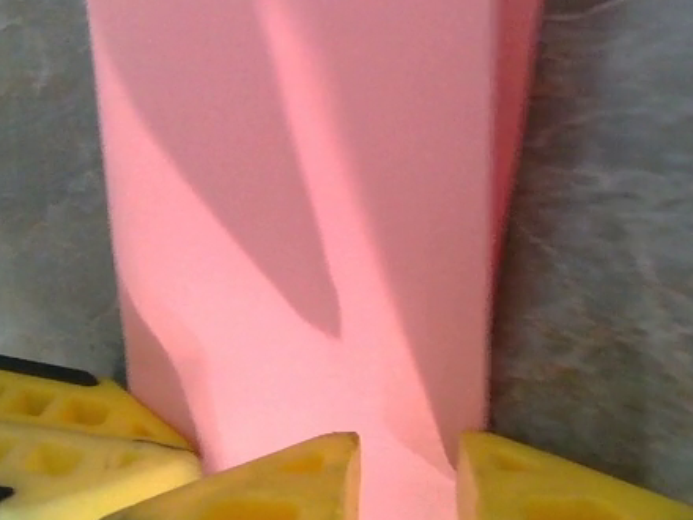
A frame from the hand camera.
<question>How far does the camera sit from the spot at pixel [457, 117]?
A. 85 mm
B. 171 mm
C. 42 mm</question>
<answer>A</answer>
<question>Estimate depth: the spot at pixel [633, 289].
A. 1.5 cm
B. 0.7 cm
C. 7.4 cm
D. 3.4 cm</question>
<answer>C</answer>
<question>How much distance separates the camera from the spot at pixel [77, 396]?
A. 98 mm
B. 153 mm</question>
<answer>B</answer>
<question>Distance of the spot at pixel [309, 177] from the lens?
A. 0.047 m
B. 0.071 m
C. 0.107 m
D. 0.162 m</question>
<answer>C</answer>
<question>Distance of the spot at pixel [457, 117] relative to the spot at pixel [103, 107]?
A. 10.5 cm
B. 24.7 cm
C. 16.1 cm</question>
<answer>A</answer>
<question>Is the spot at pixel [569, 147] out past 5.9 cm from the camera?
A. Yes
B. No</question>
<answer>A</answer>
